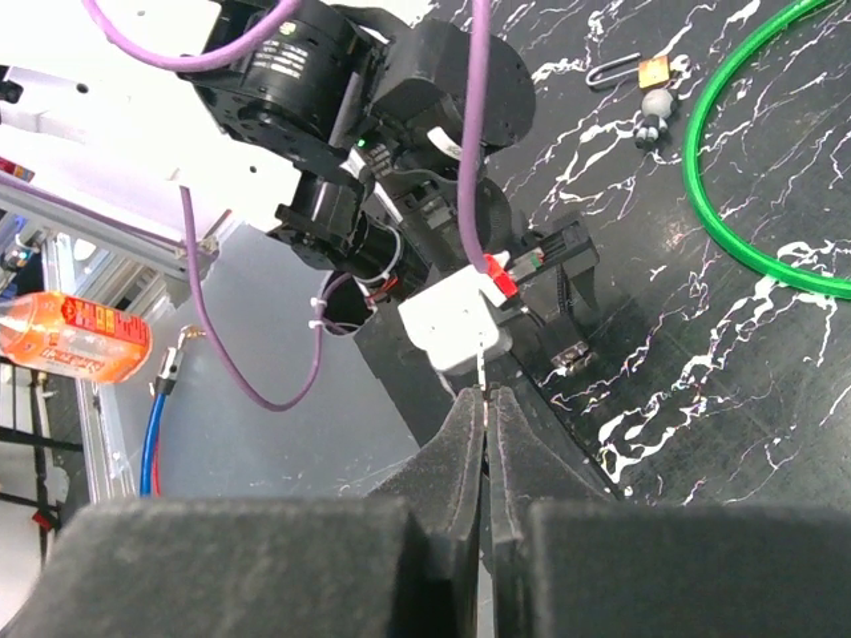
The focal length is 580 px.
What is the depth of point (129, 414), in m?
0.79
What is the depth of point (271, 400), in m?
0.65
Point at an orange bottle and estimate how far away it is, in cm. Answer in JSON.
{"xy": [64, 335], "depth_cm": 71.4}
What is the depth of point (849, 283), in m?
0.38
